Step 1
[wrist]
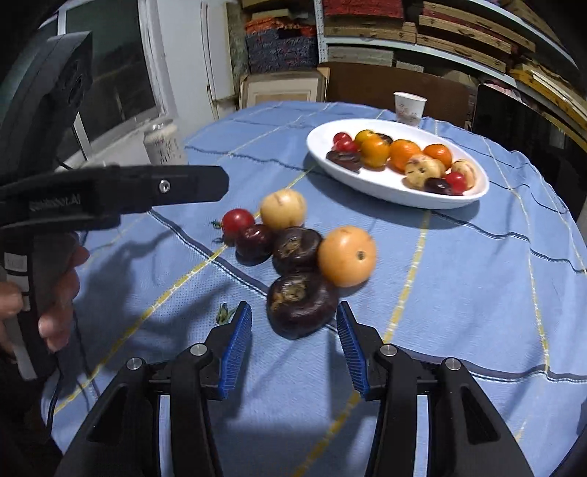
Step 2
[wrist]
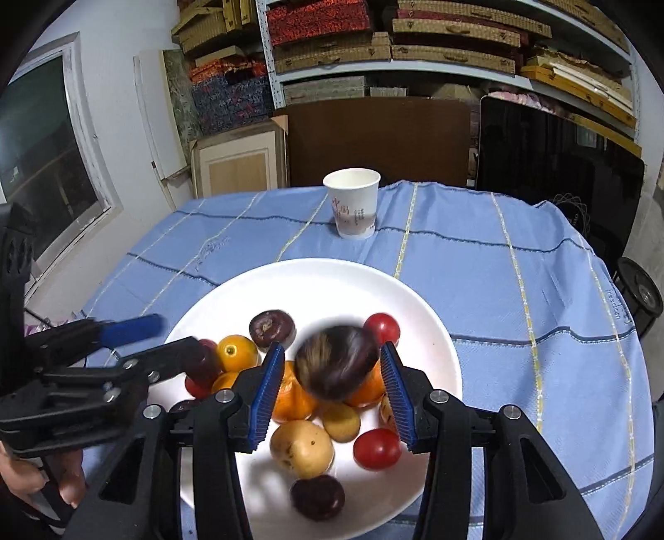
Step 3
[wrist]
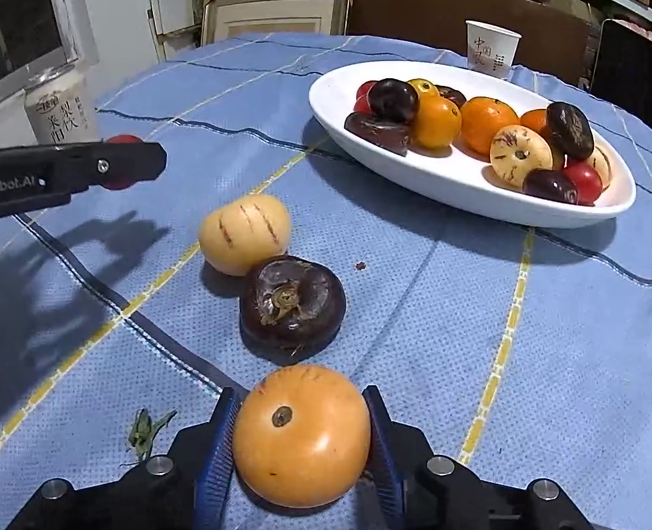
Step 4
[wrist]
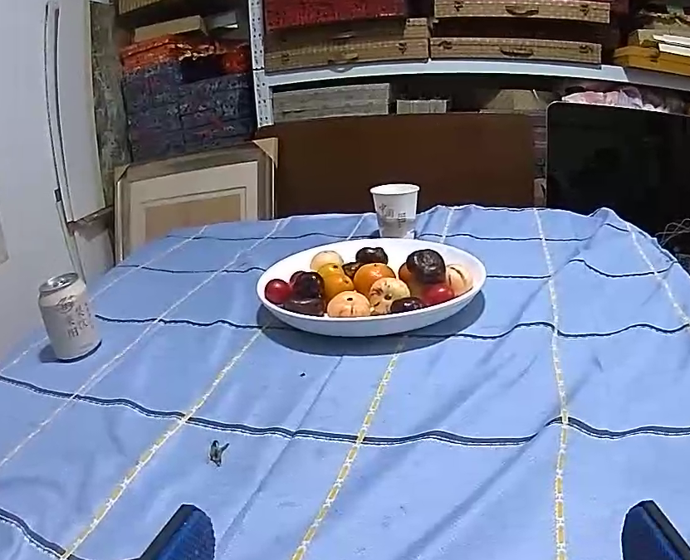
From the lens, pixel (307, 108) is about 1660 mm away.
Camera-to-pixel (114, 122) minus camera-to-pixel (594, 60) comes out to 452 mm.
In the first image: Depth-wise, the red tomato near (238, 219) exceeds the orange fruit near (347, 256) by 47 mm.
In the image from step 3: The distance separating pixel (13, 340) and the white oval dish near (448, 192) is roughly 240 mm.
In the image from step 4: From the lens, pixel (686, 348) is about 402 mm away.
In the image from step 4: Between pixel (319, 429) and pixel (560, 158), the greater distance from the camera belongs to pixel (560, 158).
